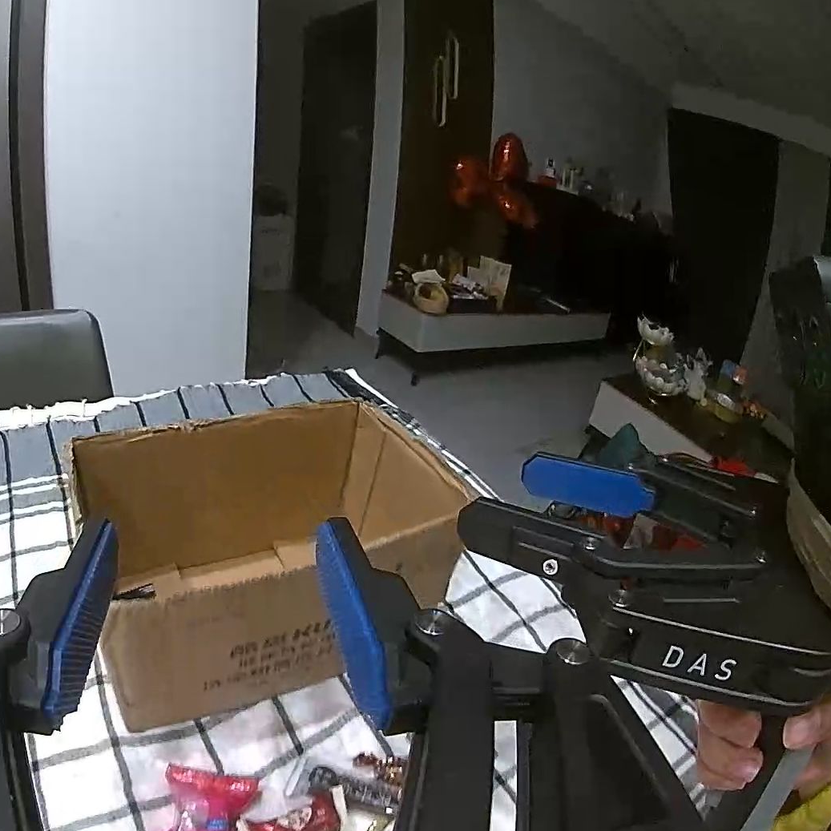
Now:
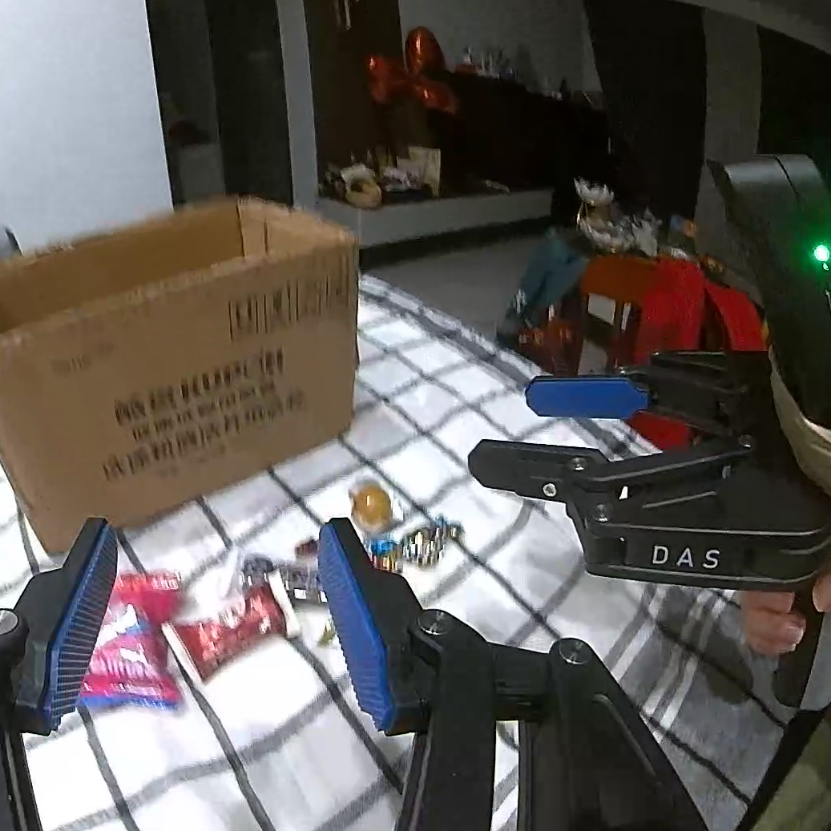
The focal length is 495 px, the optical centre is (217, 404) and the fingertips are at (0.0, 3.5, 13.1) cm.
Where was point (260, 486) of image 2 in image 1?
[331, 691]
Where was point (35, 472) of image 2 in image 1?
[143, 689]
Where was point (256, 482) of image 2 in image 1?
[327, 687]
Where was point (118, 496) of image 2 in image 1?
[207, 699]
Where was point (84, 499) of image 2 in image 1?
[177, 703]
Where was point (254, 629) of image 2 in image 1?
out of view
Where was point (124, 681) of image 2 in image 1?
out of view
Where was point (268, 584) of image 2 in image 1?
[331, 795]
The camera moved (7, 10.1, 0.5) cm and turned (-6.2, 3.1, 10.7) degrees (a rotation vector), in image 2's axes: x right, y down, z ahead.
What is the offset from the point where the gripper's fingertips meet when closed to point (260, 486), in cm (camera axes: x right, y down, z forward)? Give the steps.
Match in image 1: (331, 691)
Lens distortion: too large to triangulate
Depth: about 33.0 cm
Right of the camera = (x - centre x) * depth / focal length = (260 - 217) * 33.0 / 495 = 2.9 cm
Down from the camera = (y - centre y) * depth / focal length = (486 - 404) * 33.0 / 495 = 5.5 cm
From the fingertips = (right, down, depth) - fingertips = (2.9, 5.5, 33.0) - (0.0, 3.5, 13.1) = (2.9, 2.0, 19.9) cm
Between the fingers? no
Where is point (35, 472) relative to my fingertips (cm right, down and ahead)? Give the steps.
Match in image 1: (143, 689)
Lens distortion: too large to triangulate
Depth: about 25.2 cm
Right of the camera: about -9.8 cm
Down from the camera: about 3.6 cm
From the fingertips = (right, down, depth) - fingertips = (-9.8, 3.6, 25.2) - (0.0, 3.5, 13.1) = (-9.8, 0.1, 12.1) cm
Between the fingers? no
